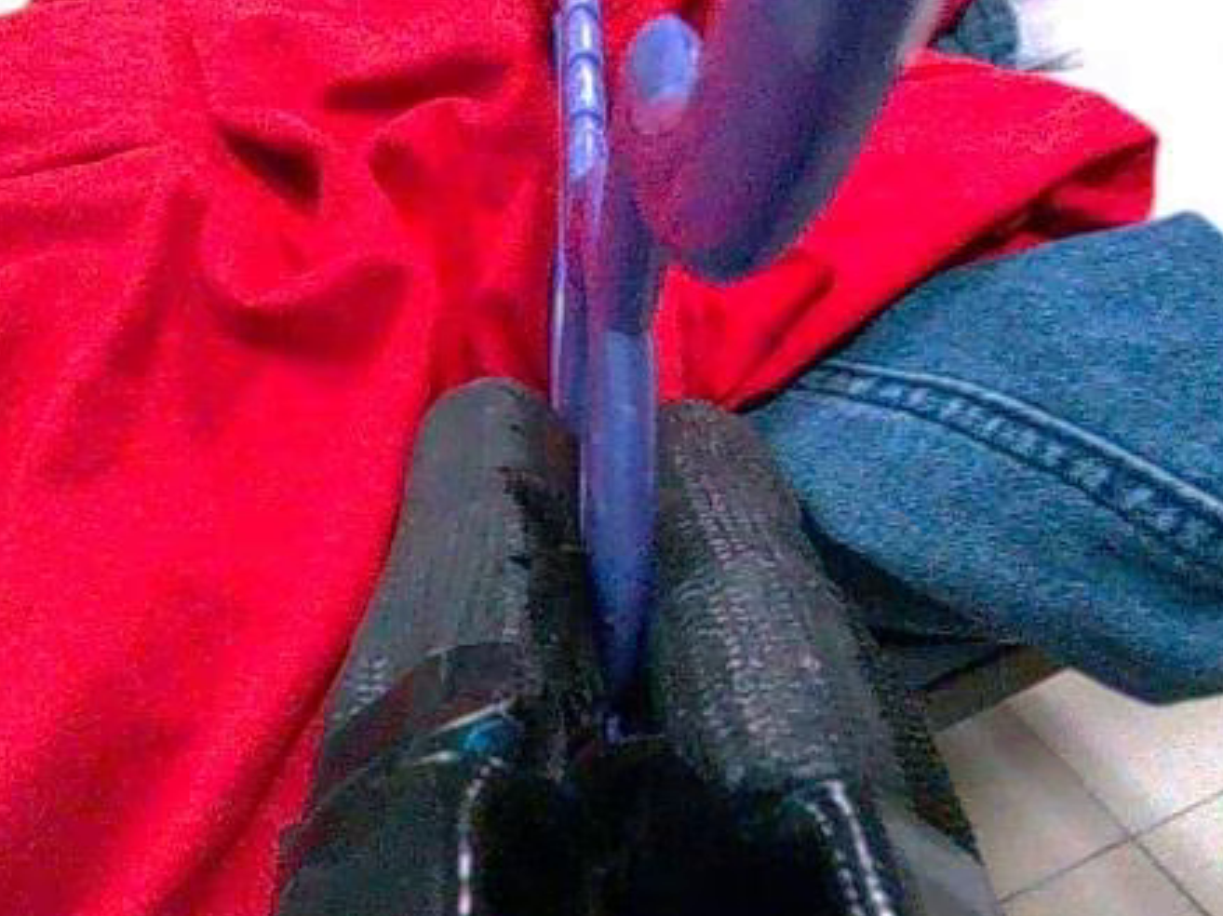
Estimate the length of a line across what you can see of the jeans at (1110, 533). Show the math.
Actual span ≈ 7.3 cm
Opposite edges: (1033, 251), (1156, 701)
Span in the image = √((1156 − 1033)² + (701 − 251)²) = 467 px
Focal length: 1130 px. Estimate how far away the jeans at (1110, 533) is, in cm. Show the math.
Distance from the camera = focal length × actual span / span in the image = 1130 × 7.3 / 467 = 17.7 cm
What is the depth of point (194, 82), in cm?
23.9
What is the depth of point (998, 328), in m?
0.18
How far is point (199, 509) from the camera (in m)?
0.17
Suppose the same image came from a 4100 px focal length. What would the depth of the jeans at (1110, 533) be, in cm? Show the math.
Distance from the camera = focal length × actual span / span in the image = 4100 × 7.3 / 467 = 64.1 cm
